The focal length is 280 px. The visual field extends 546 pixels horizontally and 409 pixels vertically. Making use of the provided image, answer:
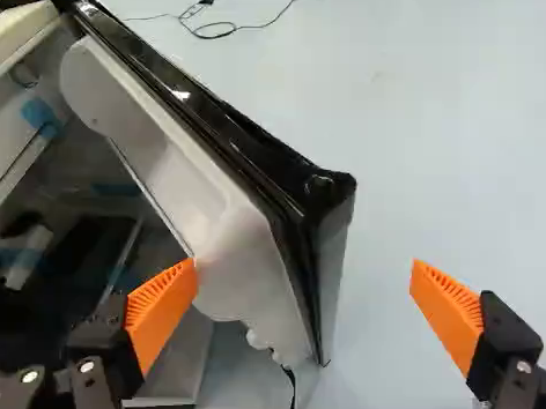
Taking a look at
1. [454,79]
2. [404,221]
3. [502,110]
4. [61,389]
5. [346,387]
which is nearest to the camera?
[61,389]

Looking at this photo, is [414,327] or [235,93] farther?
[235,93]

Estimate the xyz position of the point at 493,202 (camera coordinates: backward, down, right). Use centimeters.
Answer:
(-97.6, -0.7, 85.6)

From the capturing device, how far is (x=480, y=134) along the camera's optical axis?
1.185m

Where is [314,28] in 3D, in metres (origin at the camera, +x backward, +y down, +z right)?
(-1.996, -1.295, 0.305)

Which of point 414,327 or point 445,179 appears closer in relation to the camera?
point 414,327

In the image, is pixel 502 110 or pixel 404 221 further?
pixel 502 110

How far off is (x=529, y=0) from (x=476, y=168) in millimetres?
2001

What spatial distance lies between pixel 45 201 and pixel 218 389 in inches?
25.39

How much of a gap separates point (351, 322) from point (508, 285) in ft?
1.739

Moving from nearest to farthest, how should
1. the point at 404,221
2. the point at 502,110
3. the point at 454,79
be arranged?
the point at 404,221 → the point at 502,110 → the point at 454,79

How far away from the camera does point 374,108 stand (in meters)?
1.393

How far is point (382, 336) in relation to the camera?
0.782 meters

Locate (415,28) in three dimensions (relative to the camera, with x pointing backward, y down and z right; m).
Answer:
(-1.821, -1.241, 1.002)

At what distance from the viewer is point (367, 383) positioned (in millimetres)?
724

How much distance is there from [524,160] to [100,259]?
5.068 ft

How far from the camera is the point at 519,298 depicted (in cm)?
77.6

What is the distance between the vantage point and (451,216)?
0.973m

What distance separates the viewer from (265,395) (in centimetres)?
74.6

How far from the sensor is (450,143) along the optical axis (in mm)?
1180

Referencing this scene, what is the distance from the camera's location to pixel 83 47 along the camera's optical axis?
1.113 feet

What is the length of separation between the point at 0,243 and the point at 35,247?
56mm

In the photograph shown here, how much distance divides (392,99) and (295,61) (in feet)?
2.285
